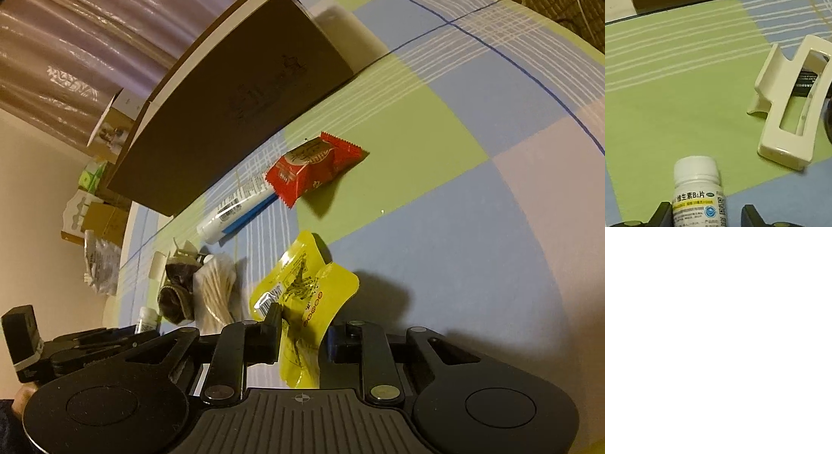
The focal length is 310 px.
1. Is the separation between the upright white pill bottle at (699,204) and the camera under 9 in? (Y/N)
Y
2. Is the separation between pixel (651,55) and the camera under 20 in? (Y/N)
Y
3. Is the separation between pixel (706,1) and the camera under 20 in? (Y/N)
Y
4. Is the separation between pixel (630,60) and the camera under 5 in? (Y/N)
N
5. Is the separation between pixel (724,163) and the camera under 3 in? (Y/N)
N
